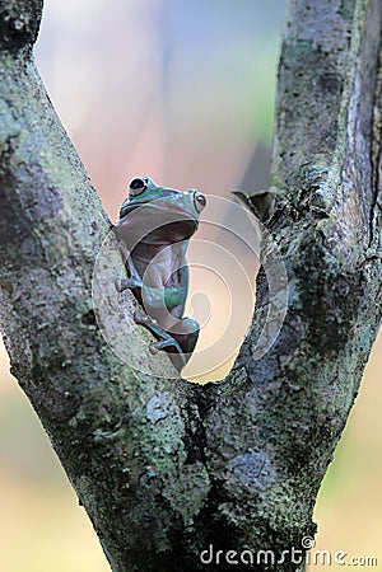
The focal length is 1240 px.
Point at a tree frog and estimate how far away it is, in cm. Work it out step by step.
Pixel: (161, 261)
Edge pixels: (148, 177), (178, 367)
Apparent size = sqrt((178 - 148)**2 + (367 - 177)**2) = 192 px
Real size ~ 6.5 cm
Depth = focal length * real size / apparent size = 1240 * 6.5 / 192 = 42.0 cm
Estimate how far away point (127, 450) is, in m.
0.348
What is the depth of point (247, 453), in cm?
35.8
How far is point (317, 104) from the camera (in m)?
0.420
